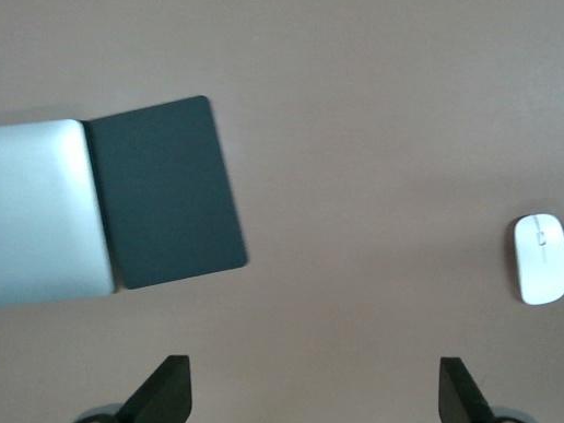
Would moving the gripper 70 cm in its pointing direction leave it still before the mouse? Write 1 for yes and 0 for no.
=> 0
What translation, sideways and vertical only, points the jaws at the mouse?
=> right: 24.5 cm; up: 1.2 cm
